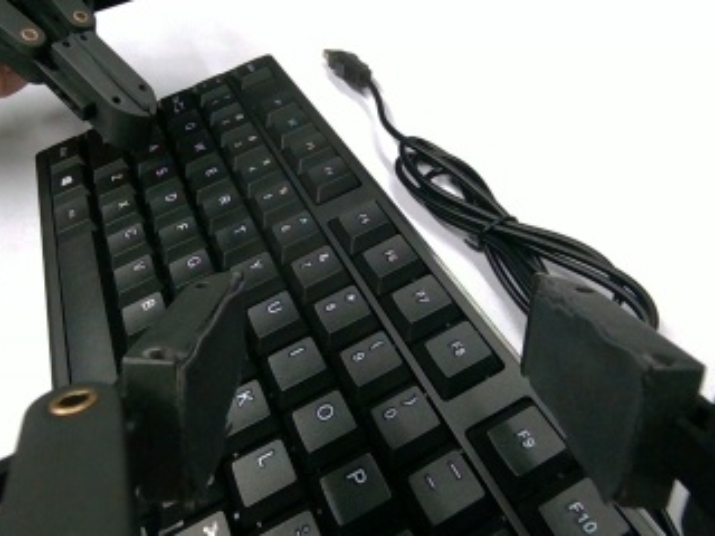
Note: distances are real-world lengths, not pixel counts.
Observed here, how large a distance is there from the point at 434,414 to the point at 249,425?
49mm

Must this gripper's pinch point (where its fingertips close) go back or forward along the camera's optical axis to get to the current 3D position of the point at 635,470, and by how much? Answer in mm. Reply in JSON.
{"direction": "back", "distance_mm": 45}

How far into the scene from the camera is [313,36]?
29.4 cm

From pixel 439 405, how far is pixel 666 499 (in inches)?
2.52

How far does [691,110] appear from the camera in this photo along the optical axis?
0.702 feet

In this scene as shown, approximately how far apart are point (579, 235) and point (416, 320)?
0.081 meters

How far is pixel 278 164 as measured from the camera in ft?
0.640

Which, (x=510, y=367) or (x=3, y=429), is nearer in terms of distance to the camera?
(x=510, y=367)

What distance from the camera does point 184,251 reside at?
17.2cm

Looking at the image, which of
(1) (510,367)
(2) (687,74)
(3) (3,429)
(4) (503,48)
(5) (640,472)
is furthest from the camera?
(4) (503,48)

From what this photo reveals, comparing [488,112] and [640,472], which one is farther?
[488,112]

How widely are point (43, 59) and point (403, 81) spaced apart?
6.38 inches

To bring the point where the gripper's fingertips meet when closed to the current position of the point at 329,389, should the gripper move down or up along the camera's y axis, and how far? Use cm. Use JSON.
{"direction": "down", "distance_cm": 2.7}

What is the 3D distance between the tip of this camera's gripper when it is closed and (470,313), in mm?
42

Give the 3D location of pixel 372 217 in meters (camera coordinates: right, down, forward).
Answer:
(0.005, -0.017, 0.167)

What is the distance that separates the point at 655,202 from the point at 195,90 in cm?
21.0

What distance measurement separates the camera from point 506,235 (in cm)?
17.0

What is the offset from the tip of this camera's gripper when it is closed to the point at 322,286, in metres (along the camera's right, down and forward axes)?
(-0.015, -0.001, 0.042)

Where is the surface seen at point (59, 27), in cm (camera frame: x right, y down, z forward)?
(-11.6, -9.3, 18.2)

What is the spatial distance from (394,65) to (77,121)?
180 millimetres

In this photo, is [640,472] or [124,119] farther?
[124,119]

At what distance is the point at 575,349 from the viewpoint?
0.263 feet

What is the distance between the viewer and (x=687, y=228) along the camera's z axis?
17.7 cm

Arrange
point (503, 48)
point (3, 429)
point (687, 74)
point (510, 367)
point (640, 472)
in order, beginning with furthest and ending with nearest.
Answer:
point (503, 48) → point (687, 74) → point (3, 429) → point (510, 367) → point (640, 472)

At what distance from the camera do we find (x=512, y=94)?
23.6 centimetres

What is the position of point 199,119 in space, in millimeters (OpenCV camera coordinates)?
(-73, -69, 222)

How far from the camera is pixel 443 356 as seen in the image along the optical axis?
0.437 feet
